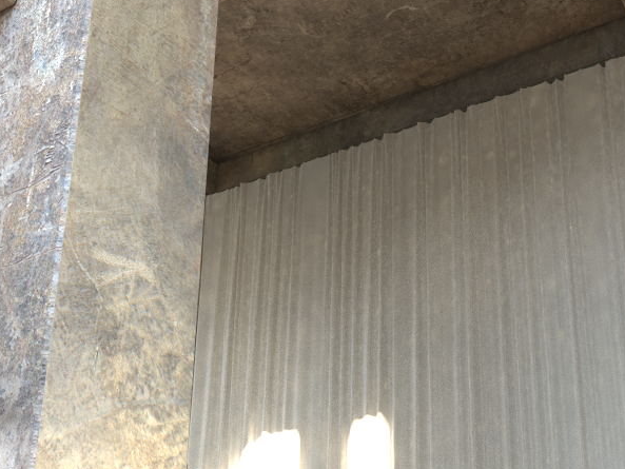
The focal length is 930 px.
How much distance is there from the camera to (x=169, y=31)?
141 inches

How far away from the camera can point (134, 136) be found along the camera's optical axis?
327cm

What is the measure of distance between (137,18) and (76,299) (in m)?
1.12

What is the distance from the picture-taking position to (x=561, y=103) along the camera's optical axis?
40.5 feet

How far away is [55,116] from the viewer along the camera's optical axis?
10.3 feet

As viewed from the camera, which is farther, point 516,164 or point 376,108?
point 376,108

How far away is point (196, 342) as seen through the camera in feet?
47.6

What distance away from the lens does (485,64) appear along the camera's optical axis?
44.1 feet

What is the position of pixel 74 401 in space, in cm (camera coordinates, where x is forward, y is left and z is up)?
(274, 70, -49)

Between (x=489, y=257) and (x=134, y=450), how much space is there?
31.3ft

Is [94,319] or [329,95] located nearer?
[94,319]

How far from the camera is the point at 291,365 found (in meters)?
13.2

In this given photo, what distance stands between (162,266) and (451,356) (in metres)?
8.93

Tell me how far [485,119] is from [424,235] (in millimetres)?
1792

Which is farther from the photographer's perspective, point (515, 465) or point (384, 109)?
point (384, 109)

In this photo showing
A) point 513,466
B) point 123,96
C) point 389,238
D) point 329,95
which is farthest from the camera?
point 329,95

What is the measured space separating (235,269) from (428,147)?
3573 mm

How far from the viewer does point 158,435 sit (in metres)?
2.98

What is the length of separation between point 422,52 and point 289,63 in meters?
1.88

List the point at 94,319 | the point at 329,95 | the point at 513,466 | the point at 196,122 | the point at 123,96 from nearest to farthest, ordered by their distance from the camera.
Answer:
the point at 94,319, the point at 123,96, the point at 196,122, the point at 513,466, the point at 329,95

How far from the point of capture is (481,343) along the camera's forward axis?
11.6 meters

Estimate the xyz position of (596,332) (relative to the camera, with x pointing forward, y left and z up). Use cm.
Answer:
(1070, -335, -114)

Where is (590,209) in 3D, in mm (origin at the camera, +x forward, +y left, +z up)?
(11387, -3435, 319)
